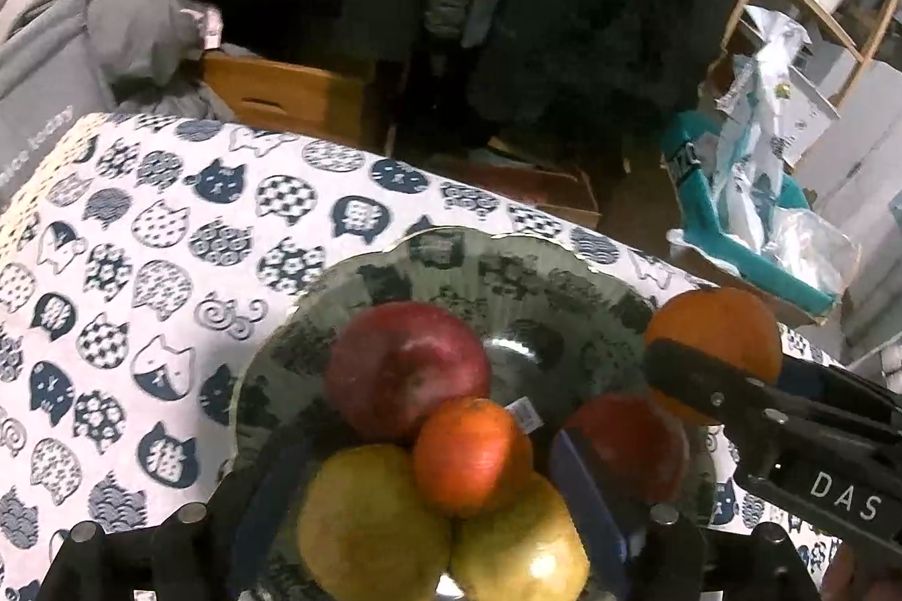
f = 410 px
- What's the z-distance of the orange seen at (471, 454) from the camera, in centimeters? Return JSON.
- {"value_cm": 13.3}
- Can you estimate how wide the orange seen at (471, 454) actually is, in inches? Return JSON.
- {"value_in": 1.6}
